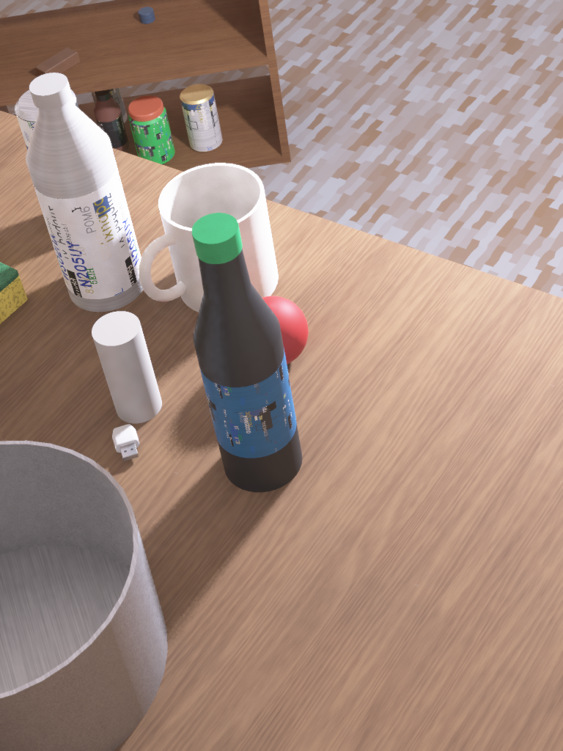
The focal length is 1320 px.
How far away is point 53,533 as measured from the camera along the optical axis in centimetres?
95.5

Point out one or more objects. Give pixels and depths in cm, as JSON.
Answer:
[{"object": "USB stick", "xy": [126, 441], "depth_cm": 101.8}]

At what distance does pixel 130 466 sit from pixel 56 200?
0.728 feet

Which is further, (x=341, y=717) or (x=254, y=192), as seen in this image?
(x=254, y=192)

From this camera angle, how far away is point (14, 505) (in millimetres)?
933

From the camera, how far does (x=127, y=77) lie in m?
2.446

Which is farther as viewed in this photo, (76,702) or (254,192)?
(254,192)

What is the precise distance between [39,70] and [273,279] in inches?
58.61

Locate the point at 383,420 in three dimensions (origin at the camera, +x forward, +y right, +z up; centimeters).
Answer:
(101.5, 7.8, -3.5)

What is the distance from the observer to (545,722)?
82.8 cm

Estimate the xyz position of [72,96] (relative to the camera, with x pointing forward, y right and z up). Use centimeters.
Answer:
(113.5, -17.9, 23.9)

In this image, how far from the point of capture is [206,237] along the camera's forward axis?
2.724 ft

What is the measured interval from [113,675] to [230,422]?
20.4 cm

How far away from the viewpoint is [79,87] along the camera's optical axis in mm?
2446

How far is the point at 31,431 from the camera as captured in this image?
105.2cm

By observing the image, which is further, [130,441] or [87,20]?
[87,20]

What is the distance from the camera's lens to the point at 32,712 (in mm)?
775

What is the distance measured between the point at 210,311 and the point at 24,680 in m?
0.278
